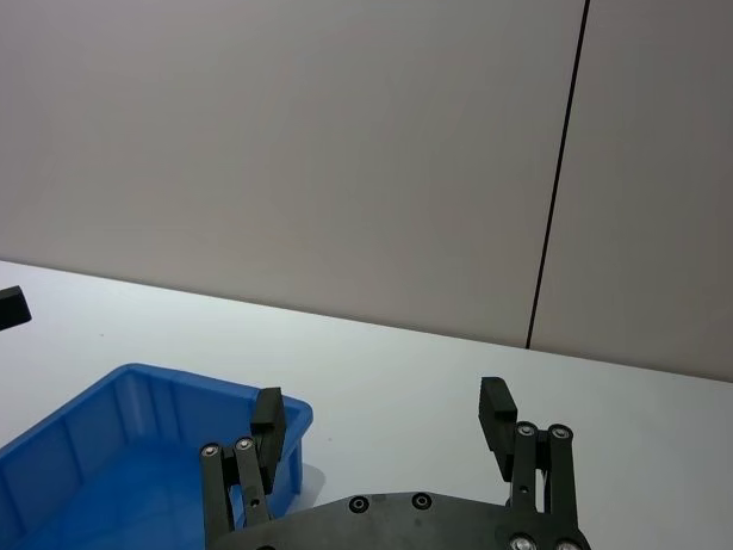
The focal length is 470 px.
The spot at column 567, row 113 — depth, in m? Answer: 0.474 m
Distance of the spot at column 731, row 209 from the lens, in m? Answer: 0.458 m
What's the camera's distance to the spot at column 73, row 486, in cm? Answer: 35.4 cm
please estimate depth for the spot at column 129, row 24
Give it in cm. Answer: 57.0 cm
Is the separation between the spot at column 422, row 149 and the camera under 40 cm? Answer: No
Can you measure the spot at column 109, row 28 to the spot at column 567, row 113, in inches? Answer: 21.8 in
